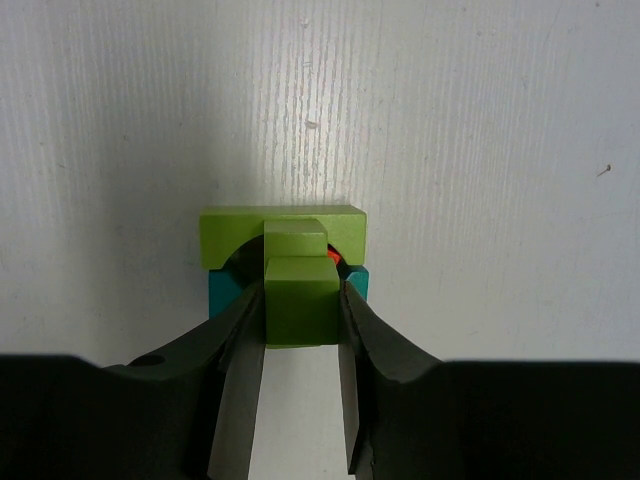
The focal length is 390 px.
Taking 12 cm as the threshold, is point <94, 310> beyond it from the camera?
yes
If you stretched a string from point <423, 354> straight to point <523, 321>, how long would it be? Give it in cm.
roughly 20 cm
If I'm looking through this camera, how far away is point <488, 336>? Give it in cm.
That's 24 cm.
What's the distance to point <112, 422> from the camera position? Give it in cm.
The camera is 4 cm from point <112, 422>.
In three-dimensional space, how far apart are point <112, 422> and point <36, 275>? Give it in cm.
Looks like 18 cm.
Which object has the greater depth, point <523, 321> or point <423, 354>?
I'd go with point <523, 321>.
